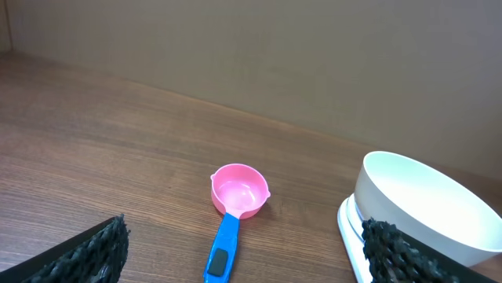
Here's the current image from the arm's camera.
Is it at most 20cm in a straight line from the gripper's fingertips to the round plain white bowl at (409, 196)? no
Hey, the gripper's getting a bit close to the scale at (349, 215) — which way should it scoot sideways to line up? right
